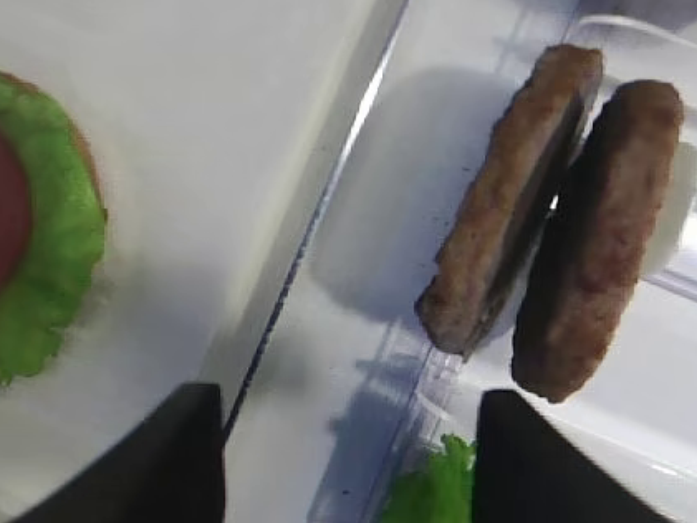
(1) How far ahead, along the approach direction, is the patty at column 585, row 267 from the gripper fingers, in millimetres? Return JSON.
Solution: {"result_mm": 68}
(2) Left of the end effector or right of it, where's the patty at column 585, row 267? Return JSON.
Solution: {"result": "right"}
